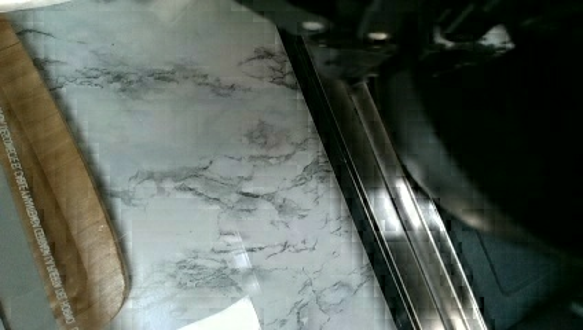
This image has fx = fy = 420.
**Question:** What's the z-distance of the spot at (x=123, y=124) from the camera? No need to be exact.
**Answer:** About 8 inches.

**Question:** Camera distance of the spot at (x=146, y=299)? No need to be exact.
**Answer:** About 8 inches.

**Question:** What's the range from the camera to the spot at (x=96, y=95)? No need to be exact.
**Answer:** About 8 inches.

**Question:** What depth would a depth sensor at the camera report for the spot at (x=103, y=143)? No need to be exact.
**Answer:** About 8 inches.

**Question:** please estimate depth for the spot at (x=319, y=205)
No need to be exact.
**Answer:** About 9 inches.

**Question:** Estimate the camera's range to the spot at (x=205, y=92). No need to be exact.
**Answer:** About 9 inches.

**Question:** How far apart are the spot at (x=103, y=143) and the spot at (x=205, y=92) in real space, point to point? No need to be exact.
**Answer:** About 2 inches.

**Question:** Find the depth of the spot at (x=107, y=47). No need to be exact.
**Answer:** About 9 inches.

